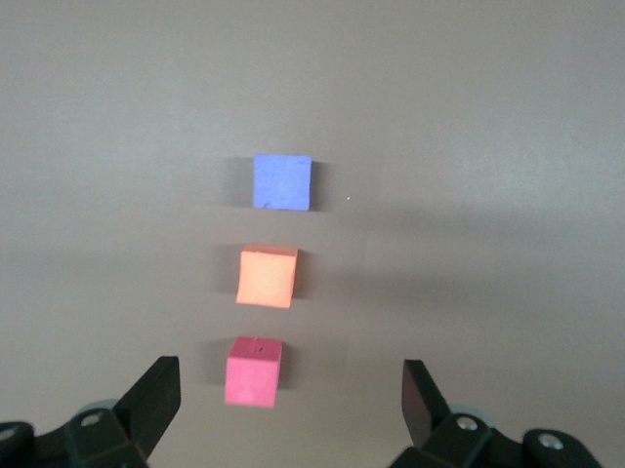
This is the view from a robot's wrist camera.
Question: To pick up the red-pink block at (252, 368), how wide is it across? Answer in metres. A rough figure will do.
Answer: Looks like 0.06 metres.

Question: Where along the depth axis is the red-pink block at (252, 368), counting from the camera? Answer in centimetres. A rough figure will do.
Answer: About 45 centimetres.

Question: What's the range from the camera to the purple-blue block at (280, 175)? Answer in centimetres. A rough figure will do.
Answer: Estimated at 41 centimetres.

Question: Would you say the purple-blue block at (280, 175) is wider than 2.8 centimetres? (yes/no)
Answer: Yes

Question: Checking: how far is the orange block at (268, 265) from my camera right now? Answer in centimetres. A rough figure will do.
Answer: 43 centimetres.

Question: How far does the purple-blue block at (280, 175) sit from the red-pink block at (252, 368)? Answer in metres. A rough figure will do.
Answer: 0.23 metres or so.

